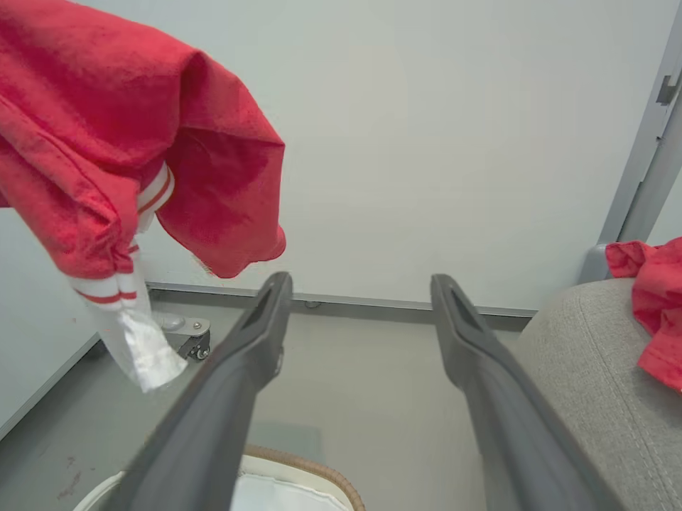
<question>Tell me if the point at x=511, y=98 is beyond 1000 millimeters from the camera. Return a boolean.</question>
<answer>False</answer>
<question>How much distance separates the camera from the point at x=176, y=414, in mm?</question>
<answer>66 millimeters</answer>
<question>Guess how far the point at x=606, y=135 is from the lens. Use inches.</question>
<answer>19.4 inches</answer>
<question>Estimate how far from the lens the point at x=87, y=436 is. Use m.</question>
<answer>0.608 meters</answer>
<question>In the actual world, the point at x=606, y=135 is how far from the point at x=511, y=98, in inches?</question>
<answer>6.0 inches</answer>
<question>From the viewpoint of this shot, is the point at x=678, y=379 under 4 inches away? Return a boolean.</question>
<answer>False</answer>
